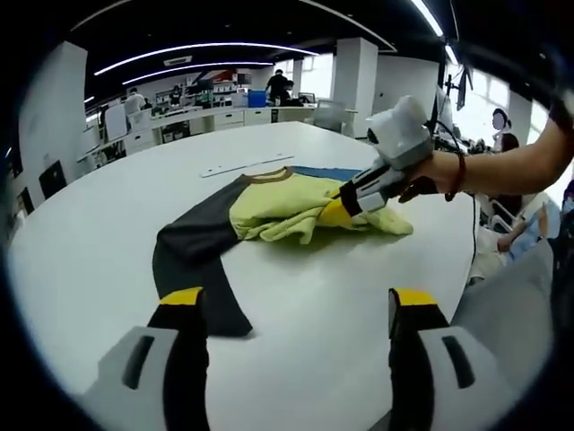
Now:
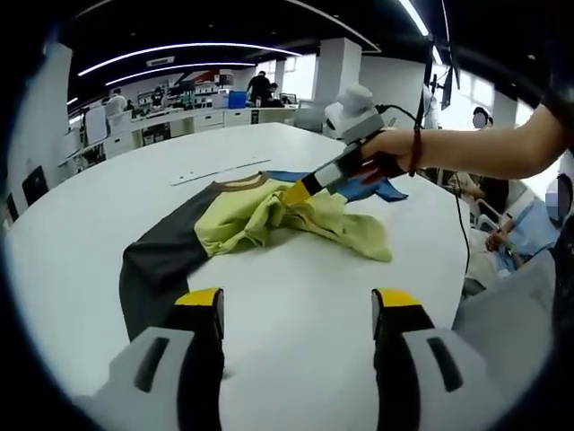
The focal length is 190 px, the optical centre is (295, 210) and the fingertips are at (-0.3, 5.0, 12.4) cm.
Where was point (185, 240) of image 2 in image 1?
[217, 223]
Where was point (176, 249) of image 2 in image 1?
[207, 230]
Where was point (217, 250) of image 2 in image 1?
[246, 234]
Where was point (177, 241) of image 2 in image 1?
[209, 223]
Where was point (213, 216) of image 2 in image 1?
[244, 204]
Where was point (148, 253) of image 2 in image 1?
[181, 234]
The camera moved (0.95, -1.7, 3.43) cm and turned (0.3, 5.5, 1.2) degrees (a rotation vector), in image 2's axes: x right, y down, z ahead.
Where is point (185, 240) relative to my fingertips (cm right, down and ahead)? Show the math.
In image 1: (217, 223)
Lens distortion: too large to triangulate
Depth ≈ 23.7 cm
Right of the camera ≈ -15.9 cm
Down from the camera ≈ 4.2 cm
Offset = (right, down, depth) − fingertips = (-15.9, 4.2, 23.7) − (-0.3, 5.0, 12.4) = (-15.6, -0.8, 11.3) cm
Between the fingers? no
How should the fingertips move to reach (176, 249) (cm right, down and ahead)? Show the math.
In image 1: (207, 230)
Lens distortion: too large to triangulate
Depth ≈ 22.0 cm
Right of the camera ≈ -16.5 cm
Down from the camera ≈ 5.3 cm
Offset = (right, down, depth) − fingertips = (-16.5, 5.3, 22.0) − (-0.3, 5.0, 12.4) = (-16.2, 0.3, 9.6) cm
Between the fingers? no
